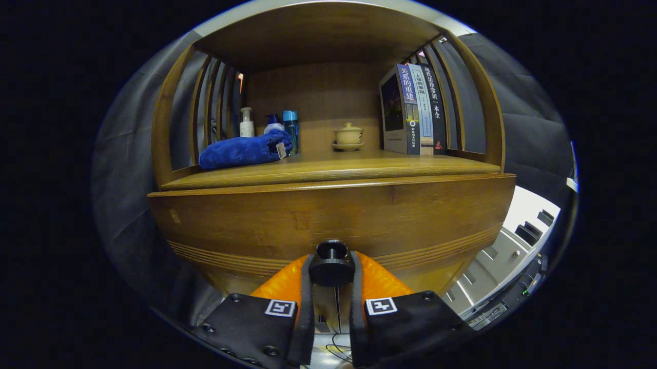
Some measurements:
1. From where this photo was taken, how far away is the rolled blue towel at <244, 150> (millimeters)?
291 mm
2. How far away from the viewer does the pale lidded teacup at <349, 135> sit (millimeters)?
462 mm
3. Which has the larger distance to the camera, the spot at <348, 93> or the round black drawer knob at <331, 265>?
the spot at <348, 93>
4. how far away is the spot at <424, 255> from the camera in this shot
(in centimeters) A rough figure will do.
17 cm
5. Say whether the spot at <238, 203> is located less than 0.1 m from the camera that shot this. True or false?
false
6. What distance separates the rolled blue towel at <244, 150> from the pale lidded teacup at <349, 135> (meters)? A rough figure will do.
0.29 m
